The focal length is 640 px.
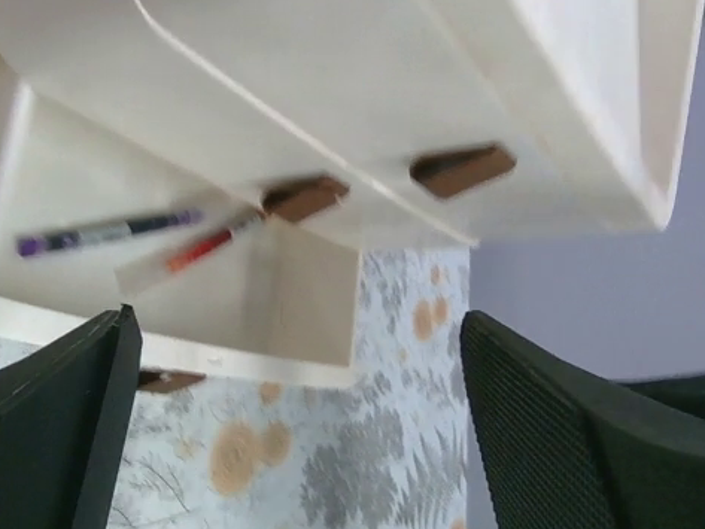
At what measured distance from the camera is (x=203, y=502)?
396 mm

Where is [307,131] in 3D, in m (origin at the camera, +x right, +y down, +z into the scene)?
(-0.018, -0.051, 0.245)

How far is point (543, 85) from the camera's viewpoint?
0.198 metres

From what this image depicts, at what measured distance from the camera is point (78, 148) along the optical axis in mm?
324

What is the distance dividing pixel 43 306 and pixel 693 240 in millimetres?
638

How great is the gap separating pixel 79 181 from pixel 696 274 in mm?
617

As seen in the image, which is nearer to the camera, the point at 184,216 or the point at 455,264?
the point at 184,216

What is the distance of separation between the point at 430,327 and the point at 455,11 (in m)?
0.512

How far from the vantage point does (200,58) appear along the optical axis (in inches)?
7.91

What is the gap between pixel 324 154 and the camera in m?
0.261

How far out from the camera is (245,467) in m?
0.428

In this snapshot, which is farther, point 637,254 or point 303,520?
point 637,254

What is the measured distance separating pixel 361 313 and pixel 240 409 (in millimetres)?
162

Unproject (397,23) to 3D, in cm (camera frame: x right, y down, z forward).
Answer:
(1.2, -6.6, 17.4)

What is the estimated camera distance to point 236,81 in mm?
213

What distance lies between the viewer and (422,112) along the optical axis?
222 millimetres

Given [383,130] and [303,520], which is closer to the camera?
[383,130]

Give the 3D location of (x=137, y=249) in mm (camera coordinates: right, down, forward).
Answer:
(-123, -9, 359)

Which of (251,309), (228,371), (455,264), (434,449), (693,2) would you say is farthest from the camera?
(455,264)

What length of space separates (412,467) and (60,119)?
0.449 m

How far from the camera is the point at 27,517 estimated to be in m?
0.088

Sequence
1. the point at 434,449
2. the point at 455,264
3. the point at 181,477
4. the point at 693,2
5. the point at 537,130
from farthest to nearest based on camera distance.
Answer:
1. the point at 455,264
2. the point at 434,449
3. the point at 181,477
4. the point at 693,2
5. the point at 537,130

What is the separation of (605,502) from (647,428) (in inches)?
0.40
